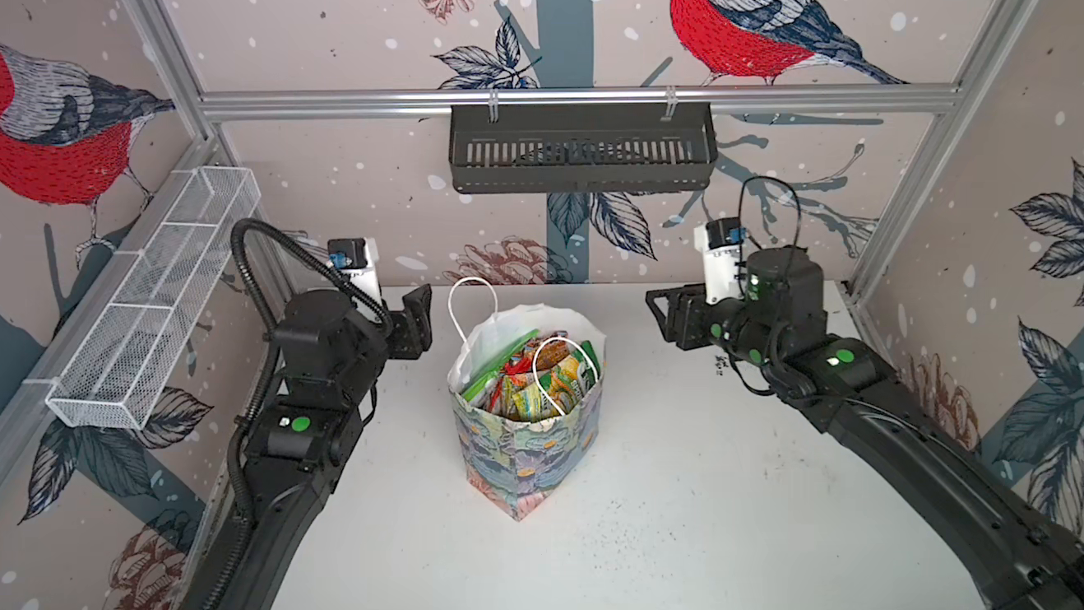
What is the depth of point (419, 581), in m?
0.875
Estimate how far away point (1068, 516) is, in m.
0.764
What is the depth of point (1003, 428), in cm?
87.1
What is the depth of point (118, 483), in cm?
80.0
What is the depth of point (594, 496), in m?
0.946
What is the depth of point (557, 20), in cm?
88.8
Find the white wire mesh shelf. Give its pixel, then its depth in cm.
(113, 379), 71.0 cm
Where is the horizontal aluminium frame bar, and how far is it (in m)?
(456, 103), 0.932 m
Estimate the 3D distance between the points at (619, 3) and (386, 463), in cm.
79.5
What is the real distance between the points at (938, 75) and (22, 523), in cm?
135.7
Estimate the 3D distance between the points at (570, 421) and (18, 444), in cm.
57.9
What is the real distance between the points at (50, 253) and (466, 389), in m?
0.516
